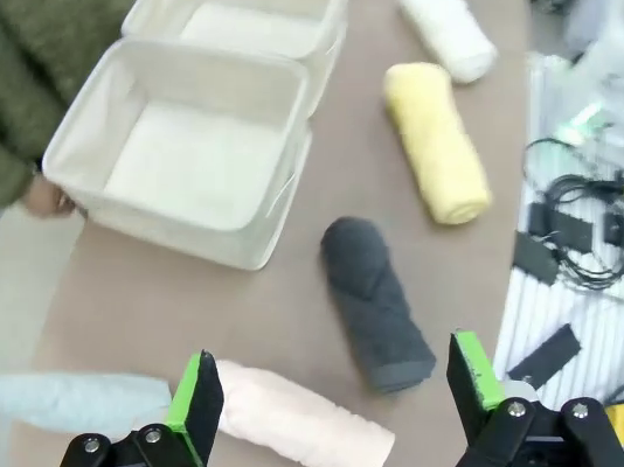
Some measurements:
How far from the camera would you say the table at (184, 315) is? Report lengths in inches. 20.4 inches
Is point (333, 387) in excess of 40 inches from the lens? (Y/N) N
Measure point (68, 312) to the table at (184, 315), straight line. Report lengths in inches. 6.8 inches
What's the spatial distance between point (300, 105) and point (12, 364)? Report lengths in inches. 60.9 inches
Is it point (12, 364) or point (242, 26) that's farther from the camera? point (12, 364)
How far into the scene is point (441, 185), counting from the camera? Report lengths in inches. 20.1 inches
